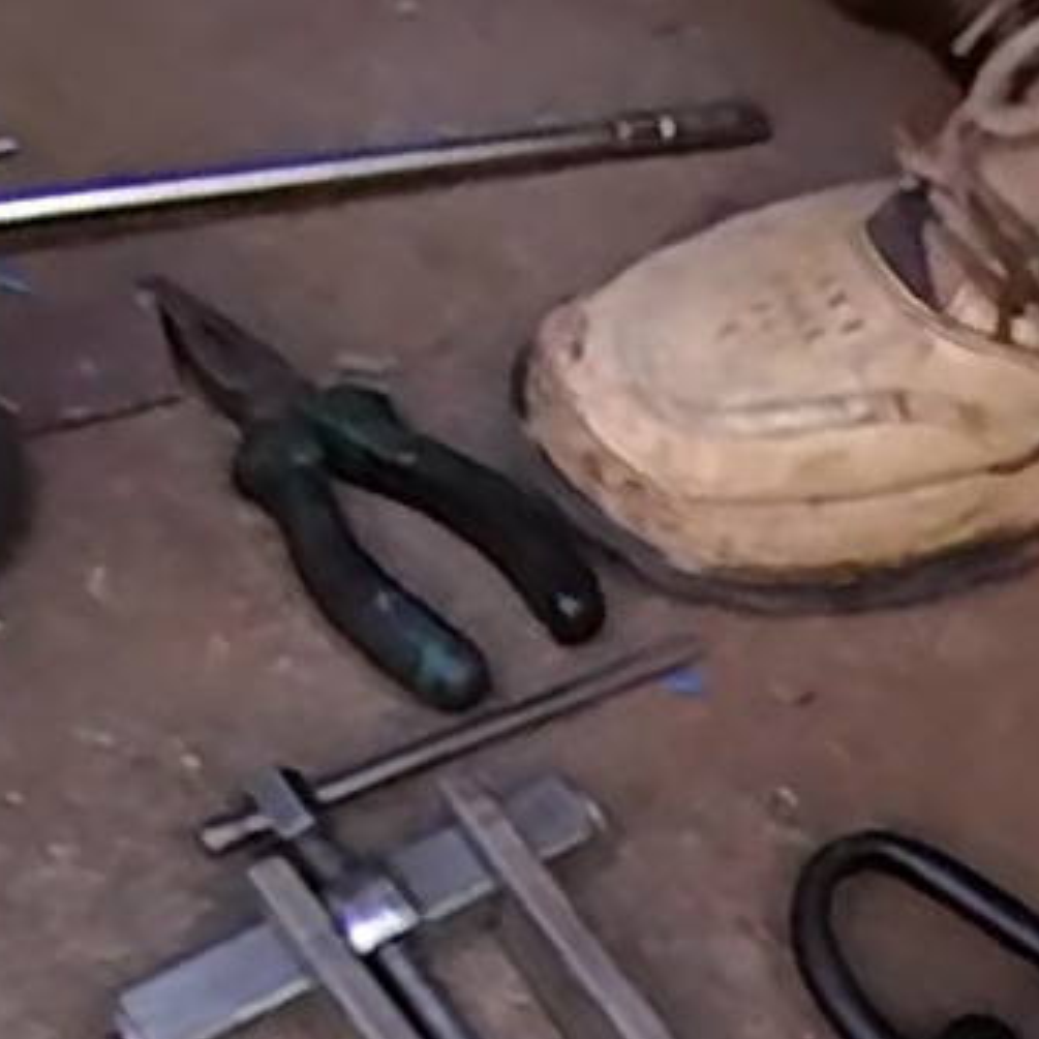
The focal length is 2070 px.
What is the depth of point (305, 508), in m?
0.468
